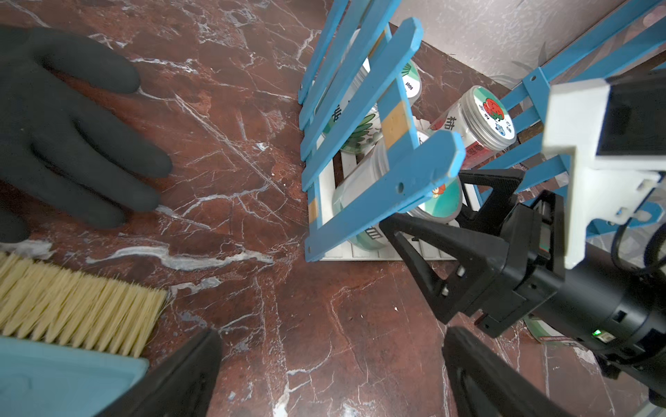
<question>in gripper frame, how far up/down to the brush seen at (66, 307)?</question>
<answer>2.7 cm down</answer>
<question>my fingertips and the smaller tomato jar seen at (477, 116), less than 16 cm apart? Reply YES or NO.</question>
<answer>NO</answer>
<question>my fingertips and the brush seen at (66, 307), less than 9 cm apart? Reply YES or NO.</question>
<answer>NO</answer>
